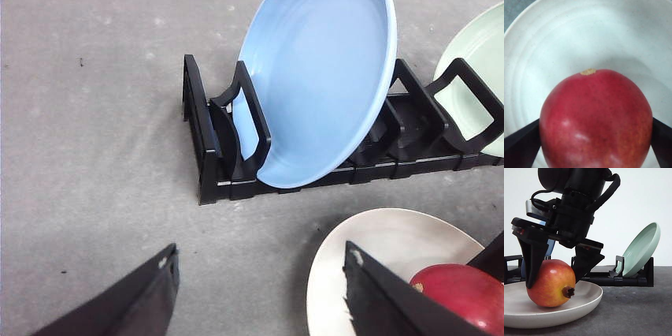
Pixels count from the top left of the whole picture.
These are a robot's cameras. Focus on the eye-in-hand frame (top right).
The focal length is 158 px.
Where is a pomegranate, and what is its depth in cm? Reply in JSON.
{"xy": [597, 119], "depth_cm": 8.1}
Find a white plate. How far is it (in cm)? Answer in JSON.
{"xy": [551, 45], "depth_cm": 15.9}
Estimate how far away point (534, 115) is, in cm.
16.7
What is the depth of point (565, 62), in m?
0.158
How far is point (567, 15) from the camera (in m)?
0.155
